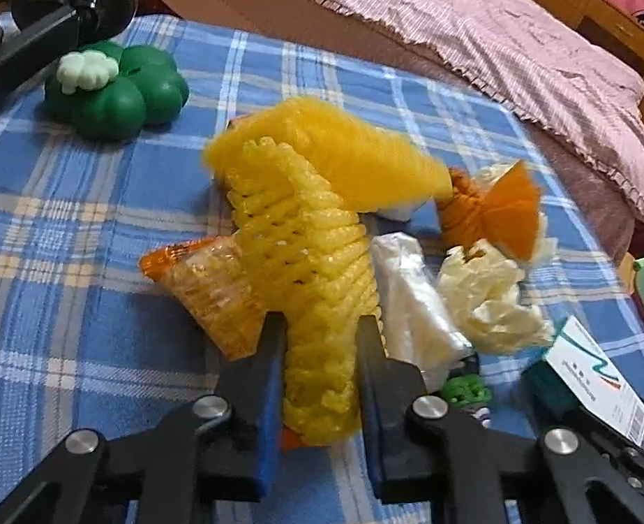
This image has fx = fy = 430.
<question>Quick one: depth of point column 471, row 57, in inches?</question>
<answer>Close to 30.2 inches.</answer>
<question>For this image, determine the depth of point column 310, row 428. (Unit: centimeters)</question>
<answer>It's 10.9 centimeters away.</answer>
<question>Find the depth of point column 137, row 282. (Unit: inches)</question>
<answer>It's 7.1 inches away.</answer>
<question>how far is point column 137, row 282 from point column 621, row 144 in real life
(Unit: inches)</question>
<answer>Looks like 34.2 inches.</answer>
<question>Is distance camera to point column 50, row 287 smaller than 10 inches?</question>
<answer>Yes.</answer>
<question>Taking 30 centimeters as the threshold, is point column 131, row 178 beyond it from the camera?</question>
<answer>No.</answer>
